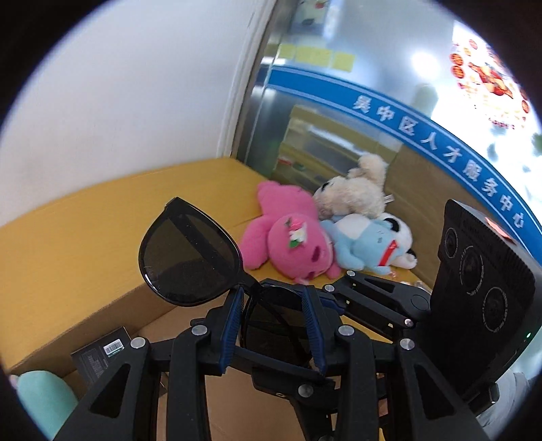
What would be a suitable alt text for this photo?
A black robotic gripper seen from its own camera, with colourful soft toys blurred in the background.

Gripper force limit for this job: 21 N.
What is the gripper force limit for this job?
The gripper force limit is 21 N.

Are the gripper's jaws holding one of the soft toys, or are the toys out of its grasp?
Out of its grasp

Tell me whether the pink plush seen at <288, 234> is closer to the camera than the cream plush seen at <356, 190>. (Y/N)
Y

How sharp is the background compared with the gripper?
The background is blurry, while the gripper is fairly sharp.

